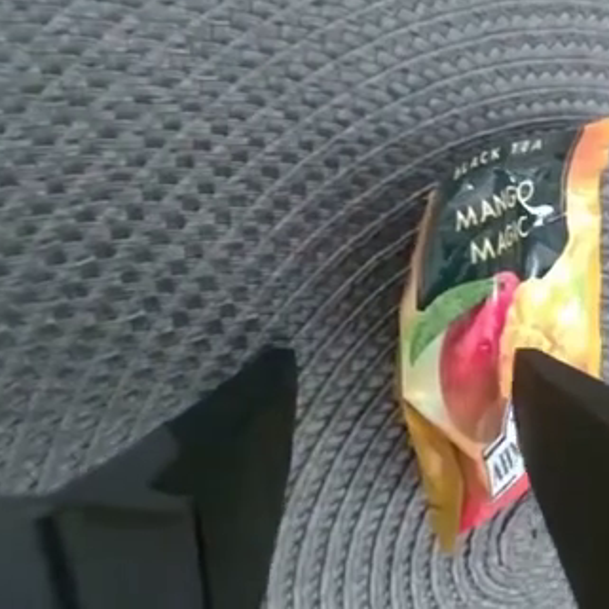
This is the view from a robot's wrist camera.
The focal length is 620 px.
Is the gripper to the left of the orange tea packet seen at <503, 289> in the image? Yes
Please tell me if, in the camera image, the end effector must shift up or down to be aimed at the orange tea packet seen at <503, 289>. Up
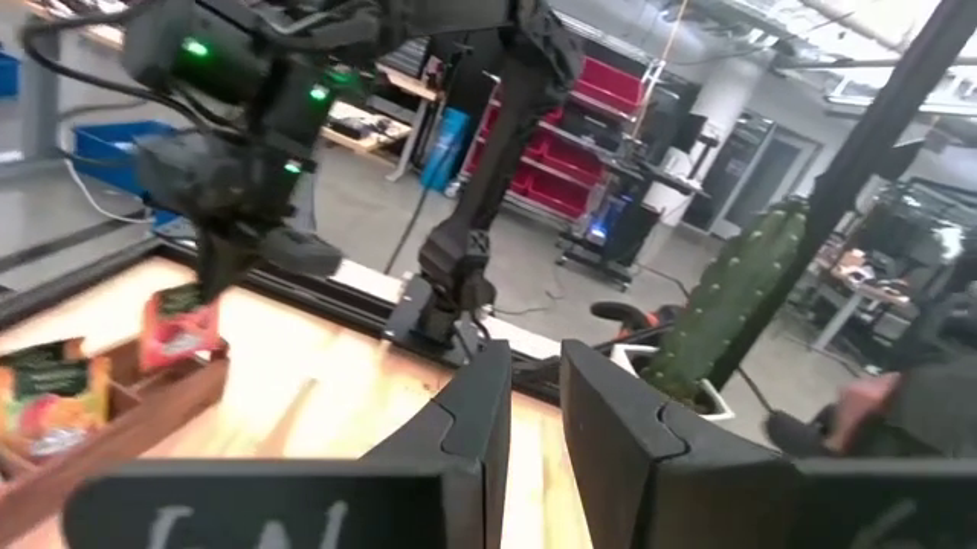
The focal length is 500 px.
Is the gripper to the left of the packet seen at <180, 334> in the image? No
